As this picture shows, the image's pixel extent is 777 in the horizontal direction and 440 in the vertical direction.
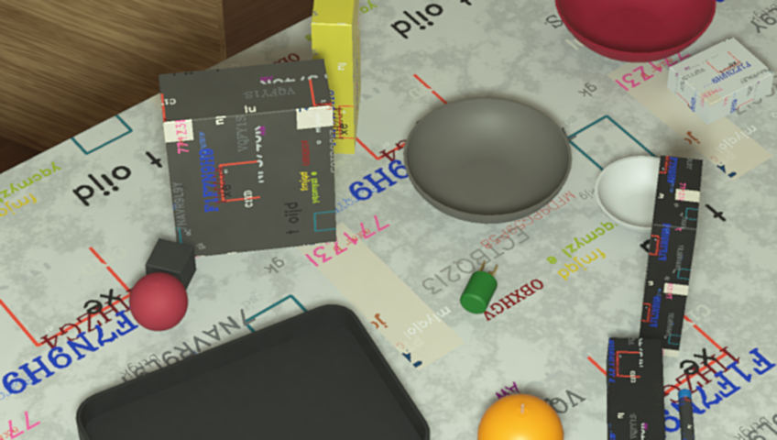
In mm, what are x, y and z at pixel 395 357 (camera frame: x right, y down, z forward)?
(6, 128, 2042)

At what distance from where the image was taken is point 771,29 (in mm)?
2343

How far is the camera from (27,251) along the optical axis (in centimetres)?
213.4

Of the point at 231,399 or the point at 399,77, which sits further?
the point at 399,77

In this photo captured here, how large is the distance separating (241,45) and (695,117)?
133.3 cm

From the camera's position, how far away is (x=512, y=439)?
1900mm

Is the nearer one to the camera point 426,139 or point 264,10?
point 426,139

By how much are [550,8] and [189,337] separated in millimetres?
580

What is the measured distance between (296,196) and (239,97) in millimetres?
125

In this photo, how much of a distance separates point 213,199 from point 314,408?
0.739ft

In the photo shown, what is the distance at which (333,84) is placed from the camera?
2150 millimetres

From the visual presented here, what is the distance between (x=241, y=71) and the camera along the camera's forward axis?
2.035 meters

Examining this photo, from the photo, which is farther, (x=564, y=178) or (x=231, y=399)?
(x=564, y=178)

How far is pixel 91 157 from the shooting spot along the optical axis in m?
2.219

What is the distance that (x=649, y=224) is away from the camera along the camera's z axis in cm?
214.9

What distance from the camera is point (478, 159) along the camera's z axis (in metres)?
2.210

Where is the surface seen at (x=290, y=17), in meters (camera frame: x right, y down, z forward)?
(-0.155, -0.320, 3.502)
